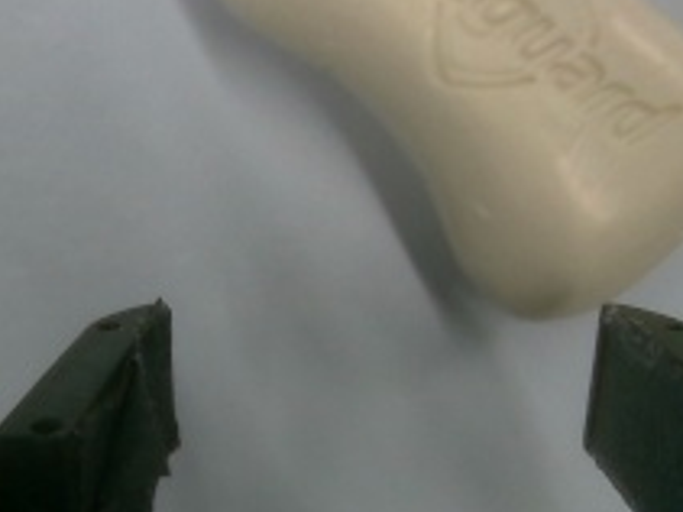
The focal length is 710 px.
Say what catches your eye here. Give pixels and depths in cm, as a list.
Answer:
- bar [483, 89]: 10.7 cm

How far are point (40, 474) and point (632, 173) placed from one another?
91mm

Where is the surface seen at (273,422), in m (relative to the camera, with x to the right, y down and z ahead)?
(-0.014, 0.034, 0.141)

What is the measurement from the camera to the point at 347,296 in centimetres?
13.9

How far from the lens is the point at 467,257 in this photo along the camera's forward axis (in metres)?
0.120

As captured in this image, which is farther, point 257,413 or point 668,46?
point 257,413

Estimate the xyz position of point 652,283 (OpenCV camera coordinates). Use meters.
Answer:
(0.064, 0.006, 0.146)

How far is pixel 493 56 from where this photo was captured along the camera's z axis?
106 millimetres

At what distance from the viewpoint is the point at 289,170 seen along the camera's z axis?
13.5cm

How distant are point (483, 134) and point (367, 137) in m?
0.032

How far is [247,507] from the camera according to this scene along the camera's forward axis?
14.3 cm

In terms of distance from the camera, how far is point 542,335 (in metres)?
0.145

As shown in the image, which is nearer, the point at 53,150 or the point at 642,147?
the point at 642,147

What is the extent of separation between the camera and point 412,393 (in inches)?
5.65

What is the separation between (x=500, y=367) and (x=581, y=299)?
3.5 cm

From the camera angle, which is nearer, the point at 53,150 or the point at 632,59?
the point at 632,59

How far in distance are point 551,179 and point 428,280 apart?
1.55 inches

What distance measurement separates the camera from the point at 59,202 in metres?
0.130
